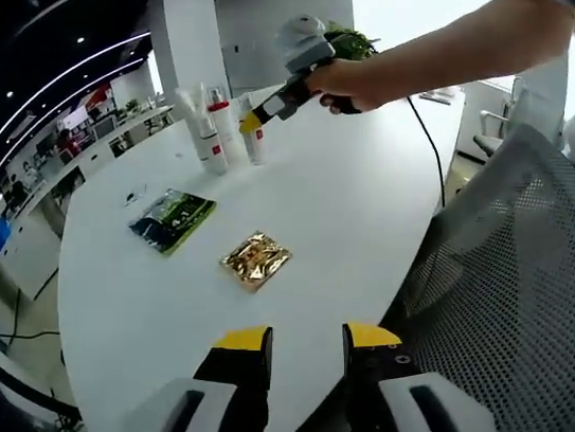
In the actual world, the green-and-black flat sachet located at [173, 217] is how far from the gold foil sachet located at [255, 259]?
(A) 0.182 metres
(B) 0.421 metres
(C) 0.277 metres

A

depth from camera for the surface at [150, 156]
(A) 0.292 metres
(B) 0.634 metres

B

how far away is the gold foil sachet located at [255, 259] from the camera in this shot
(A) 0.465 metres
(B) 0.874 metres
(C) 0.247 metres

C

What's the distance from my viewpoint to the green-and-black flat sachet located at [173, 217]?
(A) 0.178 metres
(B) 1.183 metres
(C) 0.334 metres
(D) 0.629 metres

C

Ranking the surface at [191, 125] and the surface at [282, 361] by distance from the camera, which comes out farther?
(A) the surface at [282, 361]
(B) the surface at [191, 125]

B

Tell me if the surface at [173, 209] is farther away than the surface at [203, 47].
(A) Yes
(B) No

B

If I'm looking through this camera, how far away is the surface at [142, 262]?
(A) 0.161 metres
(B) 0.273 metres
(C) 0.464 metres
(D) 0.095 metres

B

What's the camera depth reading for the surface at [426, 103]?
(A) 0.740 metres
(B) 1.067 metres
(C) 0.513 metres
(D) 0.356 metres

A

